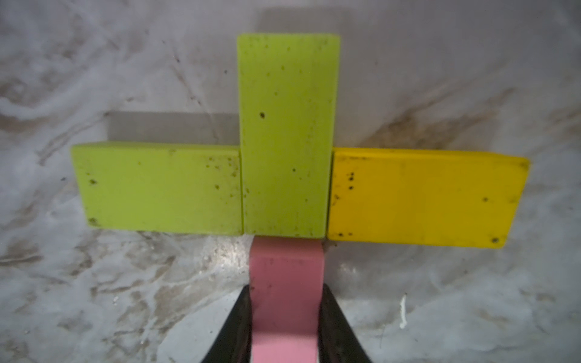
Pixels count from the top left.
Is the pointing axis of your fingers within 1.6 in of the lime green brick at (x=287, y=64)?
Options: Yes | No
No

